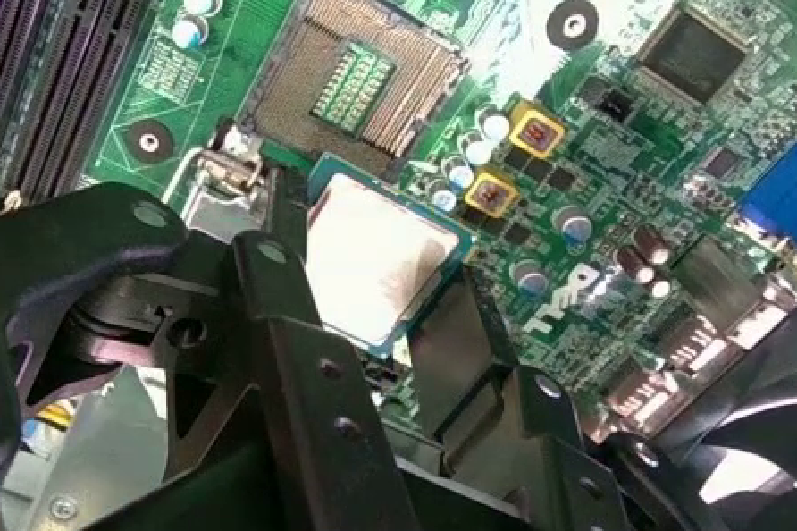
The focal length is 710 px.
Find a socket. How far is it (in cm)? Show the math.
Location: (354, 63)
Edges: (276, 41), (428, 117)
Size in pixels = √((428 − 276)² + (117 − 41)²) = 170 px
Actual size ≈ 4.0 cm
Distance from the camera = focal length × actual size / size in pixels = 710 × 4.0 / 170 = 16.7 cm
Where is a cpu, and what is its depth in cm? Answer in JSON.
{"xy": [377, 254], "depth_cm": 15.2}
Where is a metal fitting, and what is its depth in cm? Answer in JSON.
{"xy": [217, 170], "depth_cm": 17.9}
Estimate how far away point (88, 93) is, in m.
0.17
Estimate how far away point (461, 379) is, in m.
0.13
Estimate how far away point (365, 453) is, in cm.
7.9
